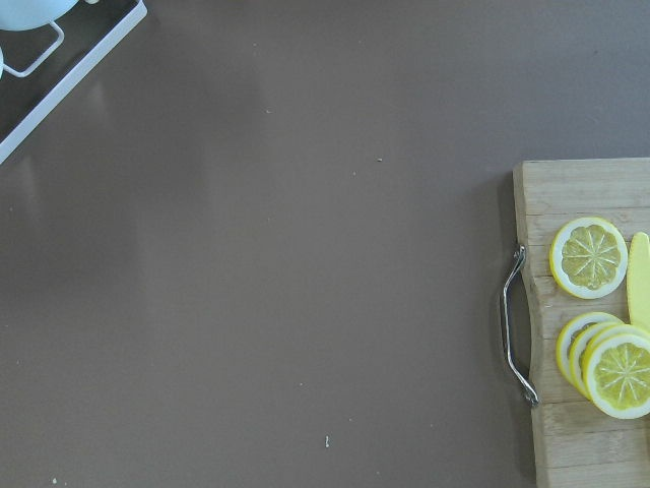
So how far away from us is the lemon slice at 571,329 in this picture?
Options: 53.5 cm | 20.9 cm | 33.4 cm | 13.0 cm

33.4 cm

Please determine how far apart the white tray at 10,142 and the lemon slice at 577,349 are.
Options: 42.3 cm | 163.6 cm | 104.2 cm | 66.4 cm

42.3 cm

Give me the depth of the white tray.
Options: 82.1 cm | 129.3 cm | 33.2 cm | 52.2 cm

33.2 cm

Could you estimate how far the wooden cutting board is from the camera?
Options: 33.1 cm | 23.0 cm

33.1 cm

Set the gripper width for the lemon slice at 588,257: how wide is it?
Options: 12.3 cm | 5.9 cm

5.9 cm

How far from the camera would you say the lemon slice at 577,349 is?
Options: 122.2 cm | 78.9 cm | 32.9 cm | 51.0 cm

32.9 cm

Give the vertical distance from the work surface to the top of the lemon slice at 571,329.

2.2 cm

